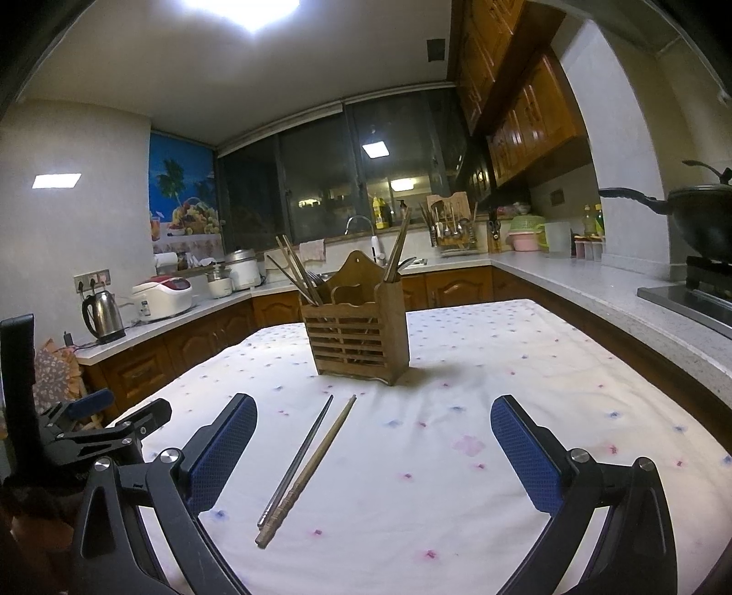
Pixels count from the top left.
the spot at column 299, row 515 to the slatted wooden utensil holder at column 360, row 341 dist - 24.5 cm
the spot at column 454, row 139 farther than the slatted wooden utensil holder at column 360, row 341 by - 142.9 cm
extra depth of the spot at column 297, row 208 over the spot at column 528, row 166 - 105.1 cm
